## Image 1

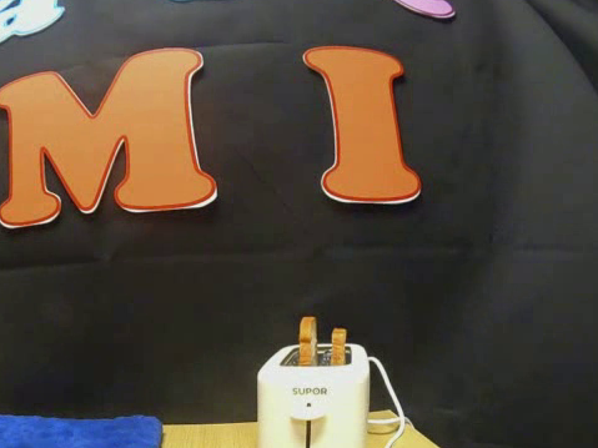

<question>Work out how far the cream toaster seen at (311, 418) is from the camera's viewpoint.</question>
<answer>roughly 13.9 in</answer>
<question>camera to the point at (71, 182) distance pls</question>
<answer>roughly 22.2 in</answer>
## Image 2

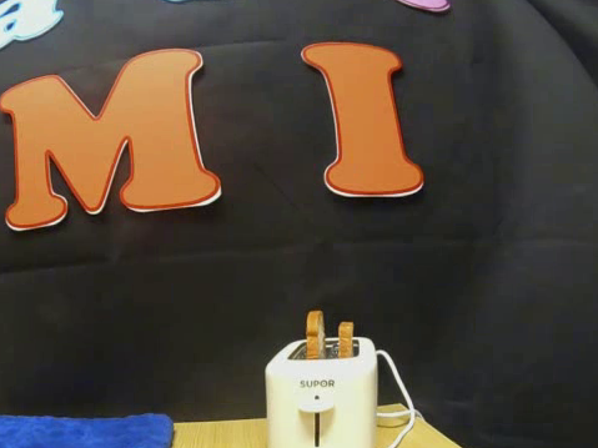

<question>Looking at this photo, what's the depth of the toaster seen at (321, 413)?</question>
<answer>roughly 14.3 in</answer>
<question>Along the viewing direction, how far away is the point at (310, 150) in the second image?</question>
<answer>roughly 24.1 in</answer>
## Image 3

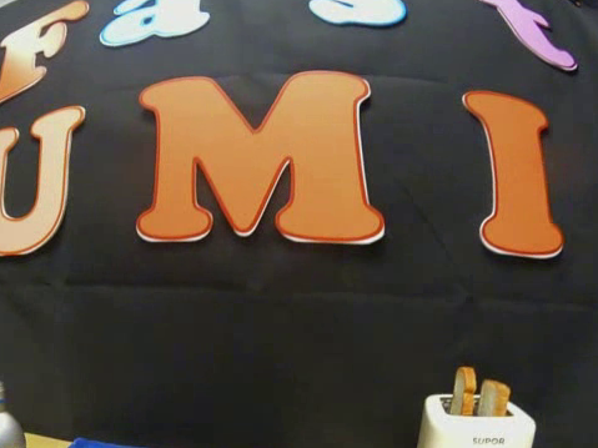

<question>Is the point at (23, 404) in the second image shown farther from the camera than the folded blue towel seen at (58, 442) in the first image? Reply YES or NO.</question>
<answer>YES</answer>
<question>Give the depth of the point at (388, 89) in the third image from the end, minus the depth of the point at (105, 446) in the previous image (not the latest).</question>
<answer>7.7 in</answer>
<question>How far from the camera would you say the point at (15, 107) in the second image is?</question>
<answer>roughly 22.9 in</answer>
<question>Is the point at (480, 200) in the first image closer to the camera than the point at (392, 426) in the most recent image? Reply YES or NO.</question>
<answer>NO</answer>
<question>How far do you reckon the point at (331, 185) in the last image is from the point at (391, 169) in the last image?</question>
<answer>roughly 3.9 in</answer>
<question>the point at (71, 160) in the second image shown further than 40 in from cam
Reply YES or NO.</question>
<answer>NO</answer>
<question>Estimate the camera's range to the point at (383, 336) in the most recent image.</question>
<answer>roughly 21.7 in</answer>
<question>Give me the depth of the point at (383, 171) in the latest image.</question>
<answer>roughly 23.6 in</answer>
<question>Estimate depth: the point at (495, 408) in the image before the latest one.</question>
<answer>roughly 23.0 in</answer>
